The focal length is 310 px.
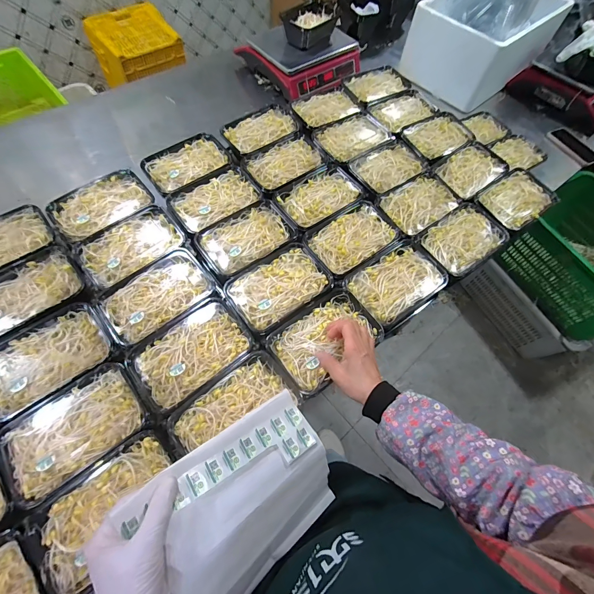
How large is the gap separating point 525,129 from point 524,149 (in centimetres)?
25.7

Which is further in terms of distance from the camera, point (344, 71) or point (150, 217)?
point (344, 71)

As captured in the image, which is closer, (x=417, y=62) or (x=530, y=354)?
(x=417, y=62)

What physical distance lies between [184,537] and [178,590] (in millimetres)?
45

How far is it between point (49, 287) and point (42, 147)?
0.621 meters

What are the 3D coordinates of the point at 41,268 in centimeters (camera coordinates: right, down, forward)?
(-45.8, -5.2, 56.2)

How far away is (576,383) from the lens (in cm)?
154.7

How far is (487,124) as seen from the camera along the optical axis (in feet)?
3.033

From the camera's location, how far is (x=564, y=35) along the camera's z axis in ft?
3.697

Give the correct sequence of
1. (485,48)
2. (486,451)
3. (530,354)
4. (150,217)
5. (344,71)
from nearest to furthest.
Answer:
(486,451) < (150,217) < (485,48) < (344,71) < (530,354)

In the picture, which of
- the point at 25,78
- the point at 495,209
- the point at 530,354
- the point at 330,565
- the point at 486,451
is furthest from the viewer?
the point at 530,354

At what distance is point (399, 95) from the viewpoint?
0.857 meters

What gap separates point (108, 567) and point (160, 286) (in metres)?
0.391

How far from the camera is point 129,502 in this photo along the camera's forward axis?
29.4cm

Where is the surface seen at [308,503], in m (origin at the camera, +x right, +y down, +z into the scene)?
(0.015, 0.271, 0.410)

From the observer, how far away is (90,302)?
1.724 feet

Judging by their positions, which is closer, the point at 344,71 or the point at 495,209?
the point at 495,209

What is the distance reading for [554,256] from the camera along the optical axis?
3.931ft

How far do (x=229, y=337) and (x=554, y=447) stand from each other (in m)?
1.694

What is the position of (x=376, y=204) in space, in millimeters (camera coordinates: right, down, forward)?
(170, -197, 671)

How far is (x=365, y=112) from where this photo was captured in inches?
32.20

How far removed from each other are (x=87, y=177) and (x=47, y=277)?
17.26 inches

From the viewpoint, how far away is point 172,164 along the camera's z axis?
2.284ft
